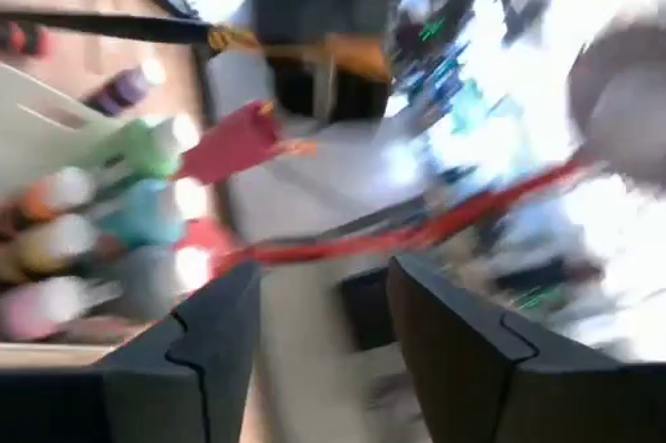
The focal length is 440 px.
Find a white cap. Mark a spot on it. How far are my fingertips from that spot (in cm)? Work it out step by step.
Where the fingertips would meet: at (335, 277), depth ≈ 10.9 cm
White cap: at (71, 183), depth ≈ 29.4 cm
Ahead = object depth - fingertip depth = 29.4 - 10.9 = 18.5 cm
Right of the fingertips ≈ -16.1 cm
Down from the fingertips ≈ -3.2 cm
Total distance = sqrt(ahead^2 + right^2 + down^2) = sqrt(18.5^2 + (-16.1)^2 + (-3.2)^2) = 24.7 cm
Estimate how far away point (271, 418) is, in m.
0.533
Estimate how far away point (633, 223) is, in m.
2.973
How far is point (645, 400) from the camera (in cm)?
4.0
